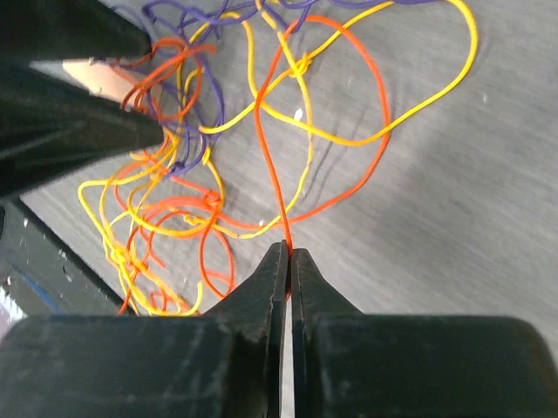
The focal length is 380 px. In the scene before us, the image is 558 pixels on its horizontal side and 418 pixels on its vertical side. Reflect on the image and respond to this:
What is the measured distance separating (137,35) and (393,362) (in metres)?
0.21

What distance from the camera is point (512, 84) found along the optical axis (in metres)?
0.14

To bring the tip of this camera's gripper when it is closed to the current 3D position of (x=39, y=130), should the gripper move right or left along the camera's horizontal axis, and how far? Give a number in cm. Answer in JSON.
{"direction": "left", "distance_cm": 9.6}

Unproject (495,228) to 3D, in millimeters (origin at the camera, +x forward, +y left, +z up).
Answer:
(147, -88, -8)

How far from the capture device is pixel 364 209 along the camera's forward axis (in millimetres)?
176

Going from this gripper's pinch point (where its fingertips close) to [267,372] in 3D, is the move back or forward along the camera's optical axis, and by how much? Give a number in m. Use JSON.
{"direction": "back", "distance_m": 0.095}

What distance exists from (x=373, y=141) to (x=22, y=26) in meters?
0.17

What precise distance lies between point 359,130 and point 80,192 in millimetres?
222

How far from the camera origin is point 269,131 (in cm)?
19.4

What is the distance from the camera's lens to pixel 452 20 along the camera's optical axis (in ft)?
0.46

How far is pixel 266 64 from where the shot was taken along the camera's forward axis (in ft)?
0.61

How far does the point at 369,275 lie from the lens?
181mm

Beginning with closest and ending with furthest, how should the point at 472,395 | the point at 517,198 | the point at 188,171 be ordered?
the point at 472,395, the point at 517,198, the point at 188,171

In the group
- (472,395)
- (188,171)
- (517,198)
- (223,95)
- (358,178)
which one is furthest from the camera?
(188,171)

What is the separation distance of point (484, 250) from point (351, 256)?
59 millimetres

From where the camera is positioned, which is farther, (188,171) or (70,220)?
(70,220)

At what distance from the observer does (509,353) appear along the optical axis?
0.03 metres

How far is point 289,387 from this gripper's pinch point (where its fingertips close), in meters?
0.05

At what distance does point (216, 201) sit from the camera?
220 mm

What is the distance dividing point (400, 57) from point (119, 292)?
10.12 inches

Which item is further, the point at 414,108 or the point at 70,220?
the point at 70,220

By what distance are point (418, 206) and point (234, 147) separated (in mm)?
103

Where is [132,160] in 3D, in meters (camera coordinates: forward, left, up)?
(0.253, 0.096, 0.032)

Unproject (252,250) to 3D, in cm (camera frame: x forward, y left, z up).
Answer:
(21.6, 1.5, -2.4)

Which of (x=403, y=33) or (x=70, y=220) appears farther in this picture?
(x=70, y=220)

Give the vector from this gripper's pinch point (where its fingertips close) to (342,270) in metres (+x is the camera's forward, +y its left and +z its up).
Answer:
(0.039, -0.028, -0.014)

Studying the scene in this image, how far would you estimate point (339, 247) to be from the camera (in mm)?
187
